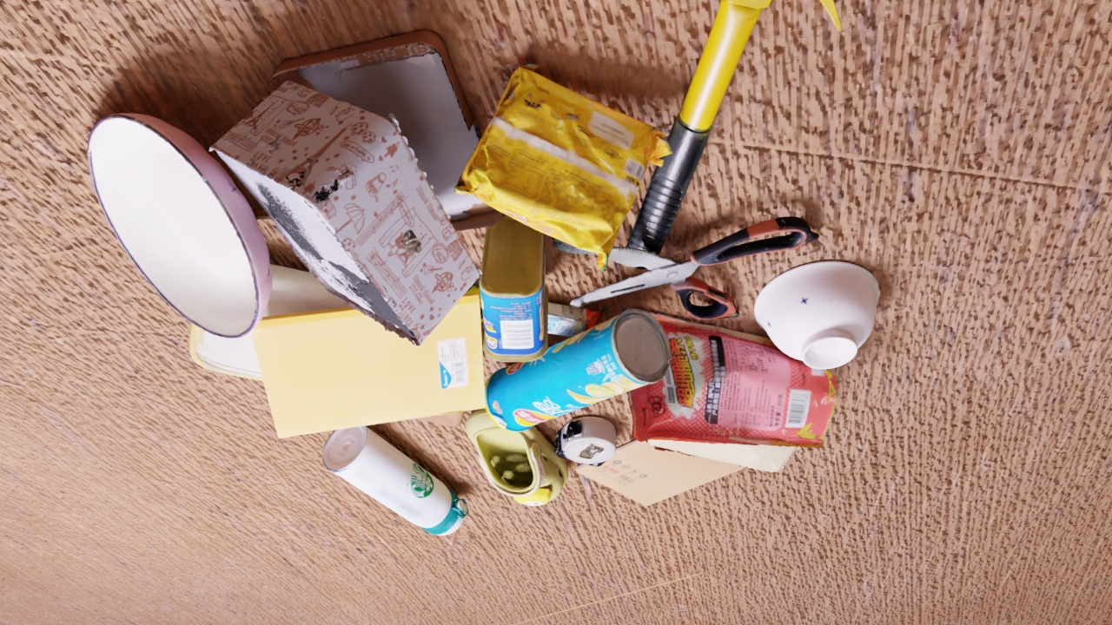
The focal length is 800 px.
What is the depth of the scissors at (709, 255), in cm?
70.0
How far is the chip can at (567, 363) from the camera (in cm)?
77.7
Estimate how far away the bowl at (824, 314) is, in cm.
75.7
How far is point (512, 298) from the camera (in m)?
0.66
